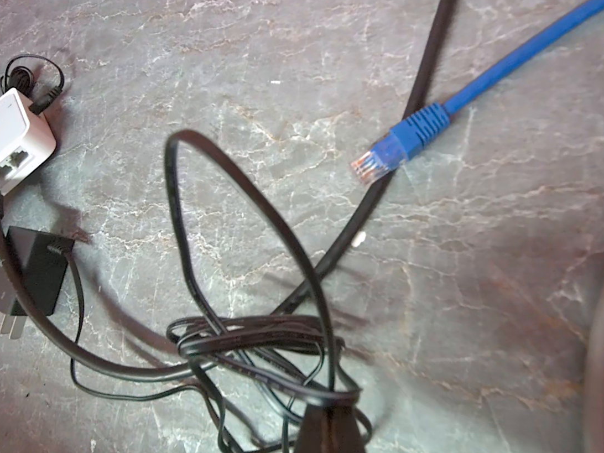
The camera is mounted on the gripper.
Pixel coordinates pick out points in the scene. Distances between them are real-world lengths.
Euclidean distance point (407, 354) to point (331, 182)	0.079 meters
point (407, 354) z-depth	0.147 meters
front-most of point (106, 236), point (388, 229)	Point (388, 229)
